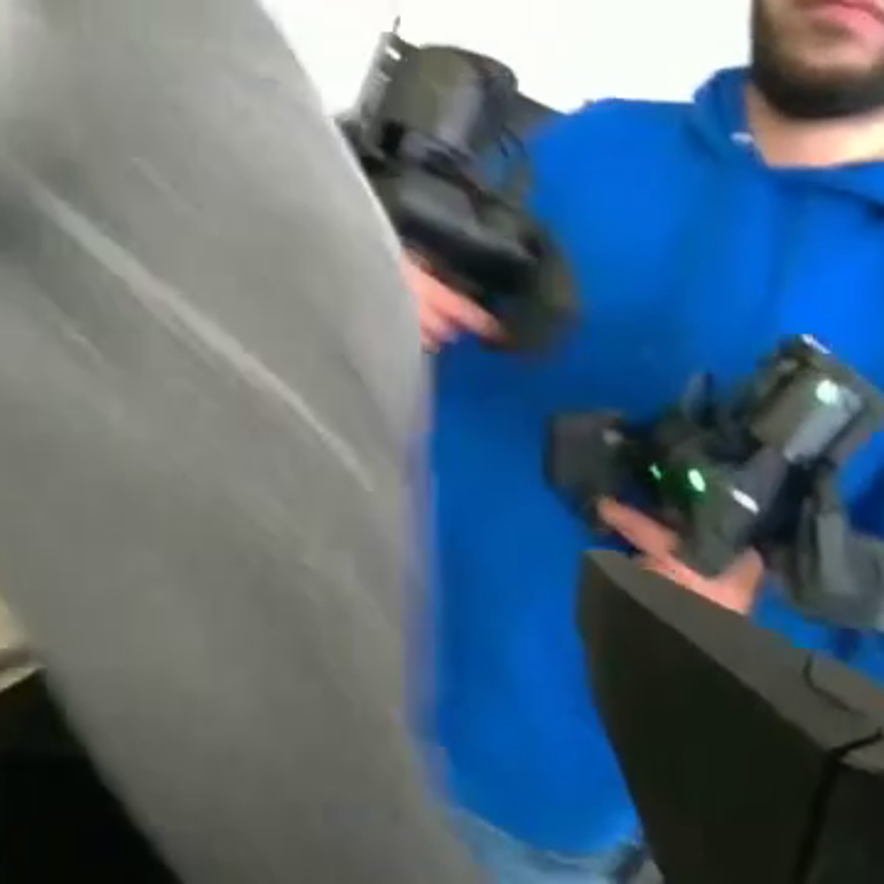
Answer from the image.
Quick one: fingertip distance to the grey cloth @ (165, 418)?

Around 56 mm.

